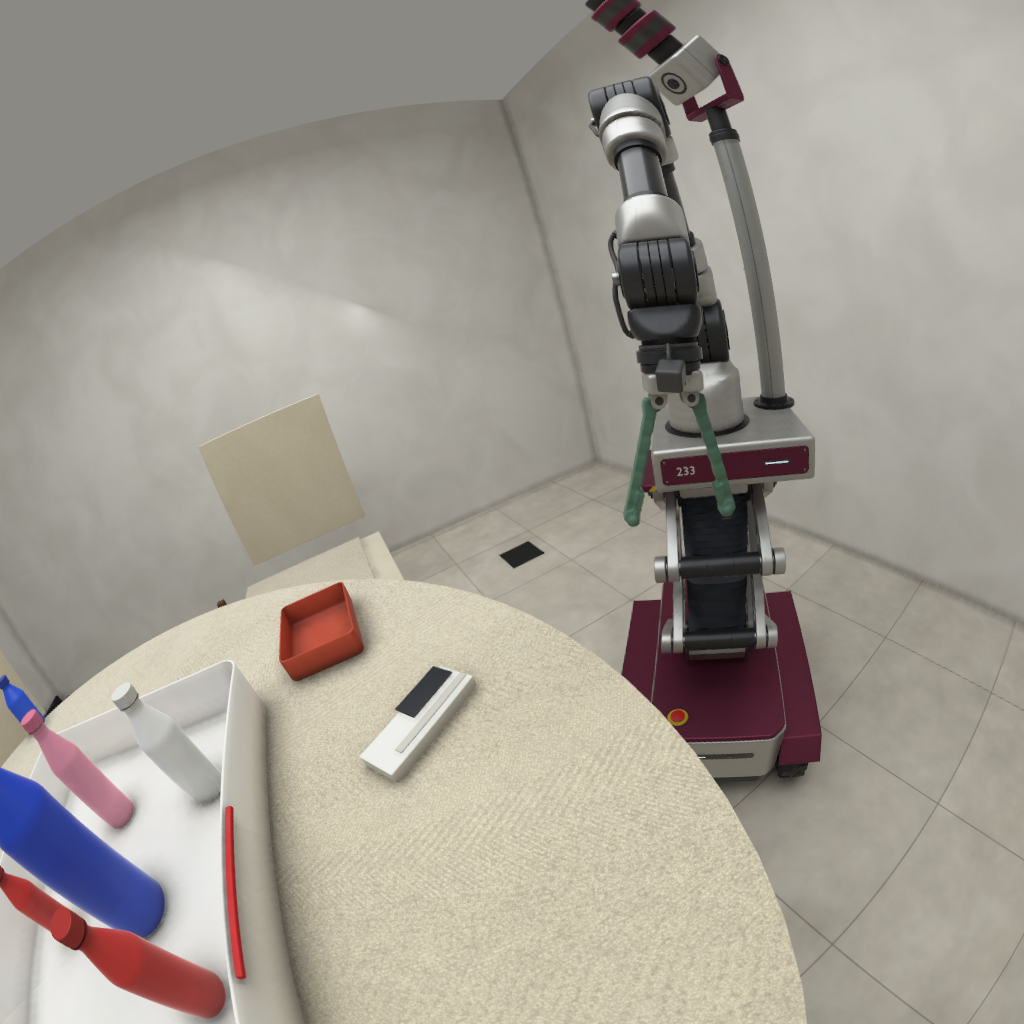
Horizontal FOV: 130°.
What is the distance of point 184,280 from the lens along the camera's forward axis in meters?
1.750

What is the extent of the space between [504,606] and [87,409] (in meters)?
2.645

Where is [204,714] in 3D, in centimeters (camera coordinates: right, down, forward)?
(-47.4, 31.2, 53.5)

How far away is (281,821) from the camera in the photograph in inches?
14.75

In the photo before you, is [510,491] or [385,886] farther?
[510,491]

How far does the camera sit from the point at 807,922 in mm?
522

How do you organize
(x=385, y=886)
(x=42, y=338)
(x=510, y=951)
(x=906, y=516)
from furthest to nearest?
(x=42, y=338) > (x=906, y=516) > (x=385, y=886) > (x=510, y=951)

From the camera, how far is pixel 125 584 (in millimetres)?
2001

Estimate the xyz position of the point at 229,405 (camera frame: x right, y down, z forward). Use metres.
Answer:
(-1.533, -0.578, 2.074)

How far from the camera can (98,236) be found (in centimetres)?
139.7

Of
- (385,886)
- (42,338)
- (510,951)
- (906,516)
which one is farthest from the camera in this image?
(42,338)

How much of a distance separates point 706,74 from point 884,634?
1.634 m

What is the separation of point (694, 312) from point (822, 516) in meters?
1.726

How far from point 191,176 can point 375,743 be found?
9.448 feet

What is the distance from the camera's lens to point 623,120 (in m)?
0.380

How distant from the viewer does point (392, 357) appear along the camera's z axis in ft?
7.886

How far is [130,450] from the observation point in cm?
186.0

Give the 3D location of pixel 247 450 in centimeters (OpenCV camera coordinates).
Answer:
(-104.0, -24.2, 155.6)

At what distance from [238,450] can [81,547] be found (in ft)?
5.186

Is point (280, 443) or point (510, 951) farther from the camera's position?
point (280, 443)

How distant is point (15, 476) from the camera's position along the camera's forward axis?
1492mm

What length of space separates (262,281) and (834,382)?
107.76 inches
